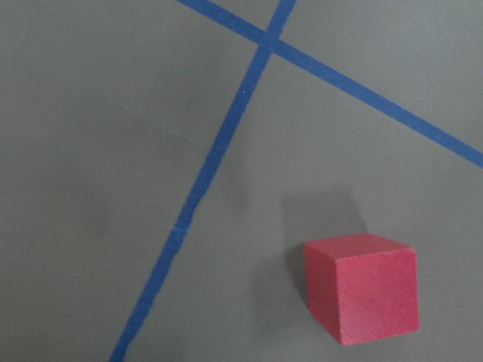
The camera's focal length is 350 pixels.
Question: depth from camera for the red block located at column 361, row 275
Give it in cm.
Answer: Seen from the camera, the red block located at column 361, row 275 lies at a depth of 19 centimetres.

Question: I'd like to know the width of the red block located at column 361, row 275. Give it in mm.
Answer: To grasp the red block located at column 361, row 275, the gripper must open about 66 millimetres.

